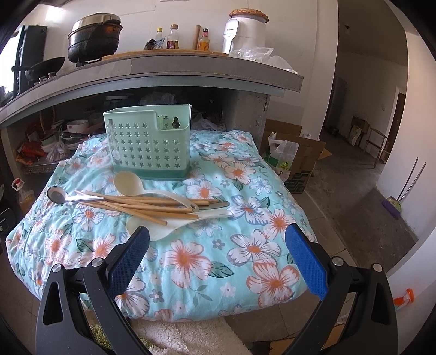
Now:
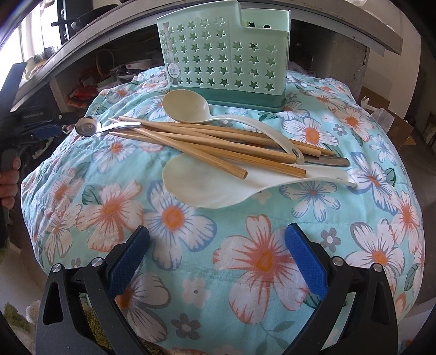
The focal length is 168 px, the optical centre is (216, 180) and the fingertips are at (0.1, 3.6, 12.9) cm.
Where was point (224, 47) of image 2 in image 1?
[148, 143]
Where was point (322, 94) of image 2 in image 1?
[219, 154]
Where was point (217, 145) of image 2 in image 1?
[150, 209]
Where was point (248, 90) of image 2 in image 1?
[164, 169]
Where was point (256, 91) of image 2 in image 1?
[169, 169]
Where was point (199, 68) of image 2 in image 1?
[133, 155]
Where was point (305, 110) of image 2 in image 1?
[202, 174]
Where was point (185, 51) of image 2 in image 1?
[123, 143]
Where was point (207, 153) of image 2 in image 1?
[145, 214]
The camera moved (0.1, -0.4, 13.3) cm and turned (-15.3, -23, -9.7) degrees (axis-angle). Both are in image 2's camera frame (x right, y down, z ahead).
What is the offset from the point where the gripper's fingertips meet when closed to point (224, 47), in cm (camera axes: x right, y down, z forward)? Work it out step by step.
In image 1: (148, 143)
Lens distortion: too large to triangulate
Depth ≈ 14.8 cm
Right of the camera ≈ 1.0 cm
Down from the camera ≈ -15.2 cm
Offset = (right, down, depth) - fingertips = (1.0, -15.2, 14.8) - (0.1, 3.6, 12.9) = (0.9, -18.8, 1.9) cm
Between the fingers? no
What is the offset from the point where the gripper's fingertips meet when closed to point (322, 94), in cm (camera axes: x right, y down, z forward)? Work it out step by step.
In image 1: (219, 154)
Lens distortion: too large to triangulate
Depth ≈ 21.4 cm
Right of the camera ≈ 18.0 cm
Down from the camera ≈ -14.6 cm
Offset = (right, down, depth) - fingertips = (18.0, -14.6, 21.4) - (0.1, 3.6, 12.9) = (17.9, -18.2, 8.5) cm
Between the fingers? no
